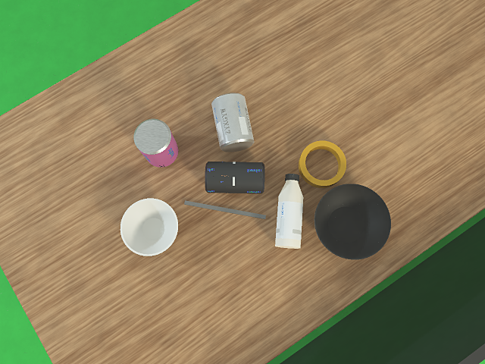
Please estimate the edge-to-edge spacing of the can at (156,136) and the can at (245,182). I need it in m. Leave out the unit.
0.071
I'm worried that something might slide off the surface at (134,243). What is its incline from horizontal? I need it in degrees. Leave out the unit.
55
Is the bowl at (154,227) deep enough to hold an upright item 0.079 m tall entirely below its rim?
no
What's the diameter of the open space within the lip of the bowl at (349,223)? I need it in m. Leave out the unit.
0.150
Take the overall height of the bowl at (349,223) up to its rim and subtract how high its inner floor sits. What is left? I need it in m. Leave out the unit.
0.057
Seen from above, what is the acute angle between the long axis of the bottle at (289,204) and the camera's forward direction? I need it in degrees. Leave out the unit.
4
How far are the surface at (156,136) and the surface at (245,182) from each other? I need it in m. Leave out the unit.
0.200
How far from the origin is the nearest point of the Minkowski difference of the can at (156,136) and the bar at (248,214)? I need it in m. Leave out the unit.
0.086
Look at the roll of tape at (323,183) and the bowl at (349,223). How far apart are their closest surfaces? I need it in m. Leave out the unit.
0.022
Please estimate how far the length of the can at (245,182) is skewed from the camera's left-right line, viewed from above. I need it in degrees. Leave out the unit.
1
